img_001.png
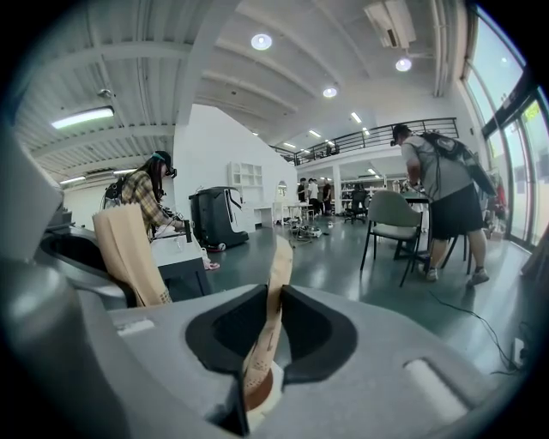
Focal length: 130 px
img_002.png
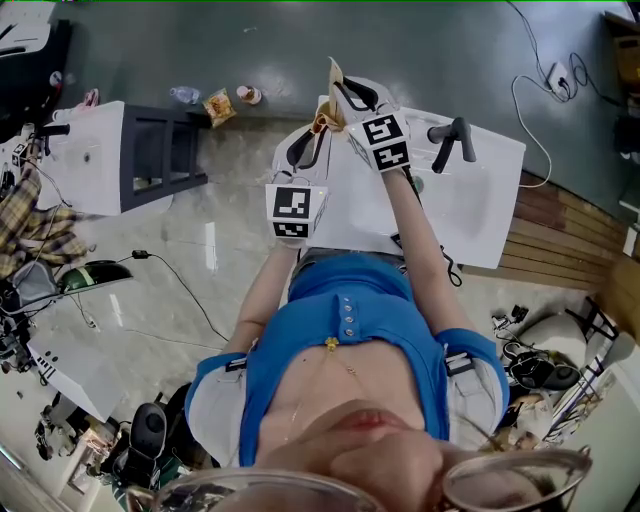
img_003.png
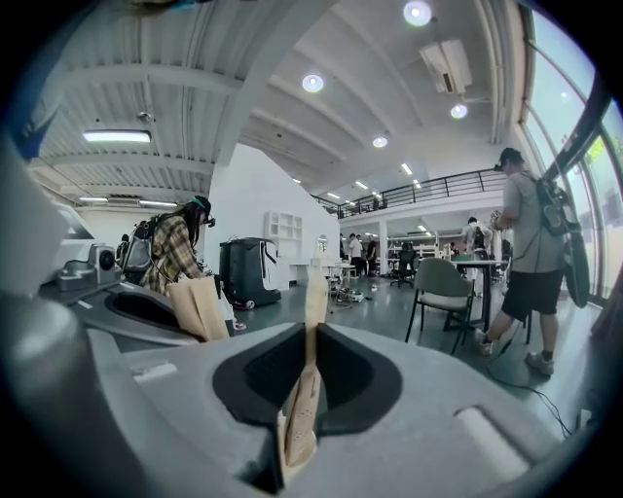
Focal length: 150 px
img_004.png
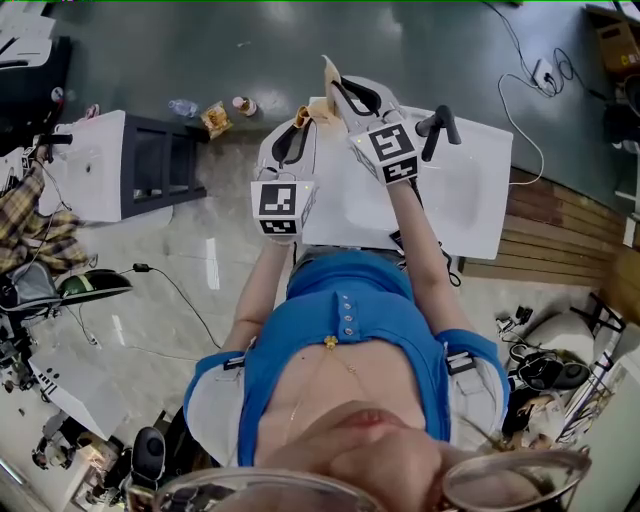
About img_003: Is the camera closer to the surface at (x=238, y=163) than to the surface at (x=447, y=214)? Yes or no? yes
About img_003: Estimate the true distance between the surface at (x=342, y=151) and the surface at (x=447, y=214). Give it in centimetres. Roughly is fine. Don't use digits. five hundred fifty-seven centimetres
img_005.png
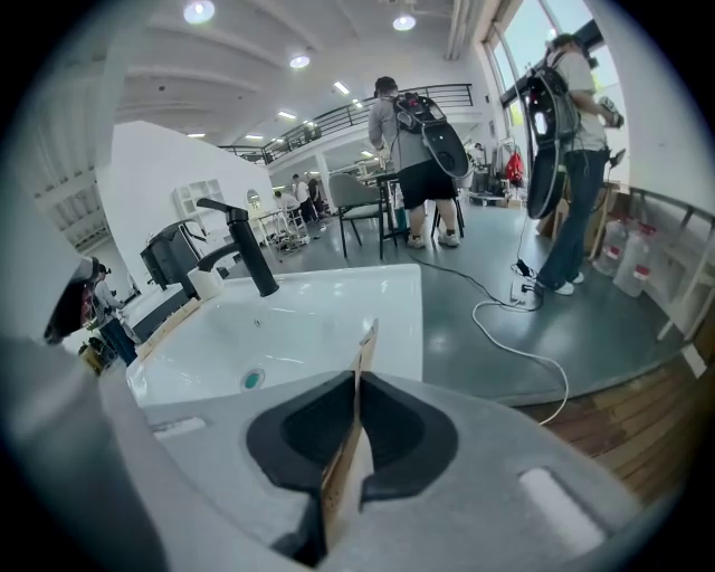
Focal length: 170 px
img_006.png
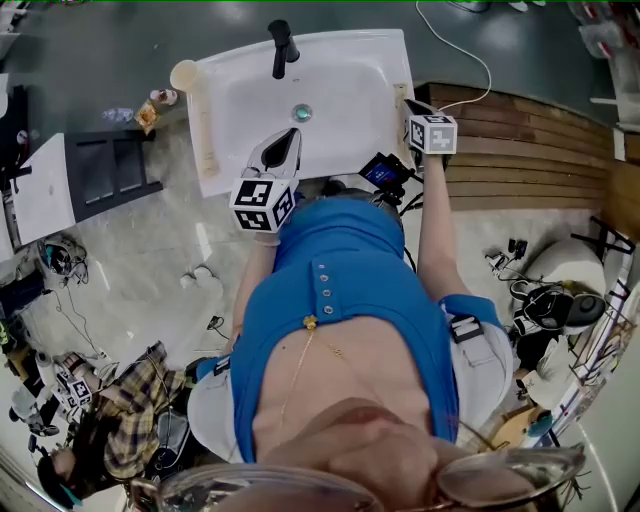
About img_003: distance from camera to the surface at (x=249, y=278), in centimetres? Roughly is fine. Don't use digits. two hundred centimetres
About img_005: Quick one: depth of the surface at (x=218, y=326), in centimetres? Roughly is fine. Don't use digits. twenty-eight centimetres
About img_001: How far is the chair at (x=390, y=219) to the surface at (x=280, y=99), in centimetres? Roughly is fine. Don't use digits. seven hundred twenty-nine centimetres
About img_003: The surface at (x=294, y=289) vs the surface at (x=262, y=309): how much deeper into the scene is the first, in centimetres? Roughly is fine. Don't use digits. one hundred forty-three centimetres
